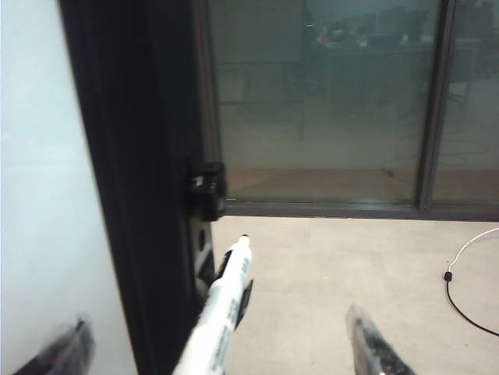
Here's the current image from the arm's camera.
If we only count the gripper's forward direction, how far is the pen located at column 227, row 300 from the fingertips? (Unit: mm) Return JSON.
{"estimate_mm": 32}
